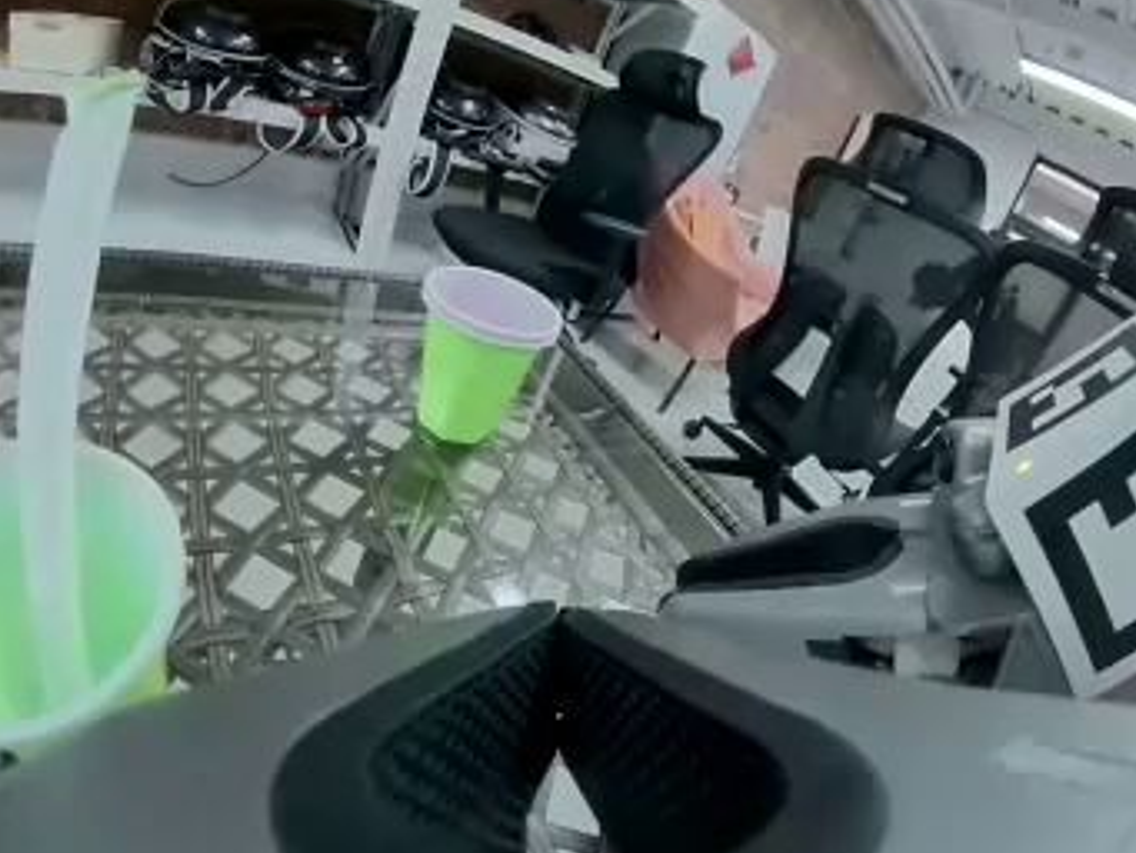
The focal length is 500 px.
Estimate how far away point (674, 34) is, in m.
1.81
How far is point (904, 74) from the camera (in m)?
3.54
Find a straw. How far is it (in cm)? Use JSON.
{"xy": [104, 128], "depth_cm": 8.8}
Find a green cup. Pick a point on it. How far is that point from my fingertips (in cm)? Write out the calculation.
Where the fingertips would meet: at (580, 595), depth ≈ 11.0 cm
Green cup: at (468, 404), depth ≈ 26.3 cm
Ahead = object depth − fingertip depth = 26.3 − 11.0 = 15.3 cm
Right of the fingertips ≈ -4.9 cm
Down from the fingertips ≈ -3.2 cm
Total distance = √(ahead² + right² + down²) = √(15.3² + (-4.9)² + (-3.2)²) = 16.4 cm
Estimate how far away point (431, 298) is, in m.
0.24
